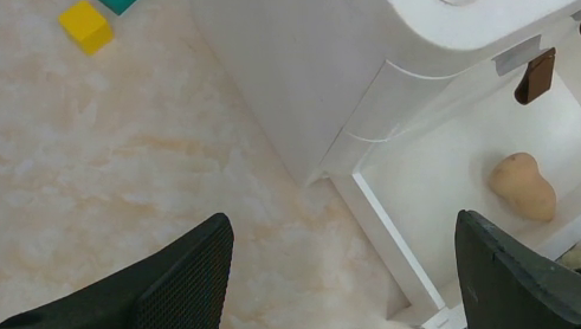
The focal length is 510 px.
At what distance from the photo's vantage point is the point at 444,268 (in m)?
0.385

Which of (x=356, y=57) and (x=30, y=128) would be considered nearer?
(x=356, y=57)

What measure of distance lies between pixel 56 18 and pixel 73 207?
148 millimetres

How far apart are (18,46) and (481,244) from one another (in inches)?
15.27

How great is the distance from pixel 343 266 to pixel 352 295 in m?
0.022

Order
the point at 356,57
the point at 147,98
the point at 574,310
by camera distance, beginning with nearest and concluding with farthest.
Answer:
the point at 574,310 → the point at 356,57 → the point at 147,98

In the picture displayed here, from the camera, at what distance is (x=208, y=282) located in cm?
12.4

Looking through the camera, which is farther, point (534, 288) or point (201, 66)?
point (201, 66)

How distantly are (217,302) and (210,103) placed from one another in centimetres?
28.4

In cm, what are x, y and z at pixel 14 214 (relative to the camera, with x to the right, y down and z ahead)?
(-18.7, 3.4, 36.9)

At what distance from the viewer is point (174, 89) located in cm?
40.3

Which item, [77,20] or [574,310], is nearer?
[574,310]

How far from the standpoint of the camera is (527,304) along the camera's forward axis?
3.47 inches

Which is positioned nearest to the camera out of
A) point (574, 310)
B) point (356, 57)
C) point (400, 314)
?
point (574, 310)

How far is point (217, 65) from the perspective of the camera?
16.18 inches

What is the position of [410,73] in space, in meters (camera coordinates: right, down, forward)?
(0.041, -0.031, 0.173)

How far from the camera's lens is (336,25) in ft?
0.657

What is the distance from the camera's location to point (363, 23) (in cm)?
17.1

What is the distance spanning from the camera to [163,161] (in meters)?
0.388

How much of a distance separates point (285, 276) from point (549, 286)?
300mm

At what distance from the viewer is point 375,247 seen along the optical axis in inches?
14.61

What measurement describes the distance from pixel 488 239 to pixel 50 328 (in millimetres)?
89

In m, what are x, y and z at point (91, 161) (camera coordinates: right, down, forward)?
(-0.141, -0.002, 0.383)
